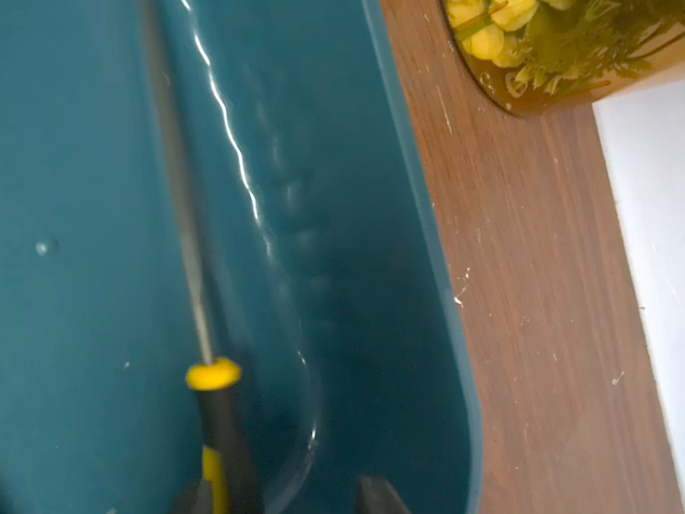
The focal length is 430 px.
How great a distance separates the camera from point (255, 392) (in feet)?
0.493

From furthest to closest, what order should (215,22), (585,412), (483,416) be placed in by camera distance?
(585,412) > (483,416) > (215,22)

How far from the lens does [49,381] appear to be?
0.108 m

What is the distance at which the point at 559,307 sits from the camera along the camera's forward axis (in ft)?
1.096

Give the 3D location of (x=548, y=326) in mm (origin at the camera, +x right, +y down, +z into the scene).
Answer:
(135, 44, 323)

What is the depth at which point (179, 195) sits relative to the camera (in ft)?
0.444

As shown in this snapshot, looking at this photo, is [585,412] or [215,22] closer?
[215,22]

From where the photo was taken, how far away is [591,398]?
35.8 centimetres

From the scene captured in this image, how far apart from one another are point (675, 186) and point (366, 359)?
31.5 cm

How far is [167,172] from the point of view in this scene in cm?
13.4

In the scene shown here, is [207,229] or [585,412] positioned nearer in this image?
[207,229]

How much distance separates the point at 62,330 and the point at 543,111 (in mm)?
262

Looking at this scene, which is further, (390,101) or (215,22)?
(215,22)

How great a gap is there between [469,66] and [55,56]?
196mm

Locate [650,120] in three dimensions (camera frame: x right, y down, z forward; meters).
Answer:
(0.206, -0.088, 0.344)

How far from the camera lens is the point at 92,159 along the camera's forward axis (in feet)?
0.391

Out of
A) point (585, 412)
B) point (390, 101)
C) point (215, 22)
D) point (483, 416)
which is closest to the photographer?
point (390, 101)

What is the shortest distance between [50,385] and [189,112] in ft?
0.298

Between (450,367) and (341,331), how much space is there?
0.120 feet

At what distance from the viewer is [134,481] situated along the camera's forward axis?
0.402ft

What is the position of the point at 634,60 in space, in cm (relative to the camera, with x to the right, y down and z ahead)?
(12.3, -7.9, 21.5)

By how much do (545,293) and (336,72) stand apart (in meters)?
0.256

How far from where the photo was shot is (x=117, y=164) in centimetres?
12.4
